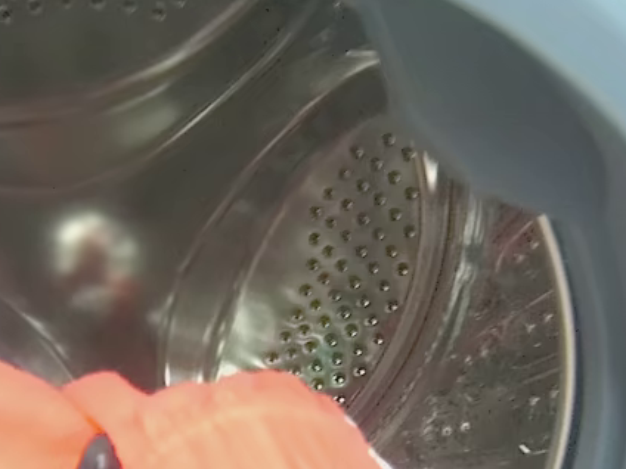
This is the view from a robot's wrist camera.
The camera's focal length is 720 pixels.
<question>Please verify whether the lens is less than 30 centimeters from the spot at pixel (485, 115).</question>
<answer>Yep.</answer>
<question>Given 19 centimeters, is the spot at pixel (479, 0) nearer the camera than that?</question>
<answer>Yep.</answer>
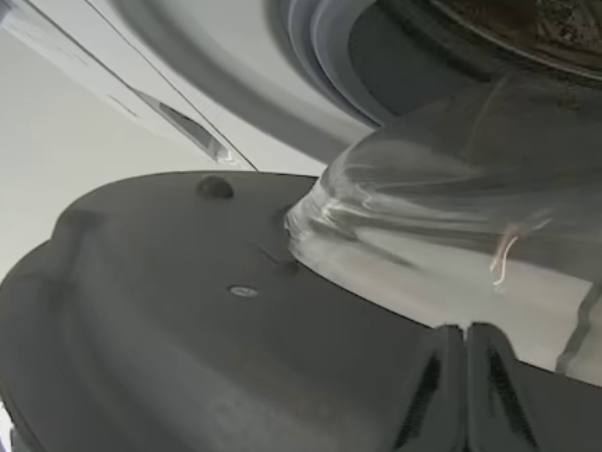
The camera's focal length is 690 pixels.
<question>Please verify whether the lens is less than 60 centimeters from the spot at pixel (93, 11).</question>
<answer>Yep.</answer>
<question>Given 58 centimeters, is the spot at pixel (259, 73) nearer the camera than that?</question>
<answer>Yep.</answer>
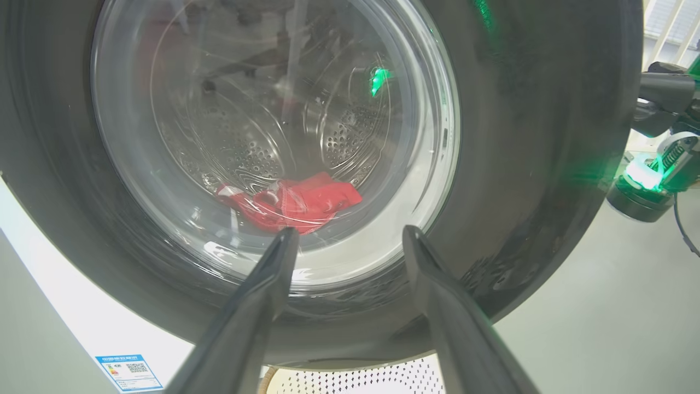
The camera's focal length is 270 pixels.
<question>Please verify whether the lens is less than 50 centimeters from the spot at pixel (644, 346).</question>
<answer>Nope.</answer>
<question>Given 74 centimeters, is the spot at pixel (63, 270) nearer the camera than that?</question>
<answer>Yep.</answer>
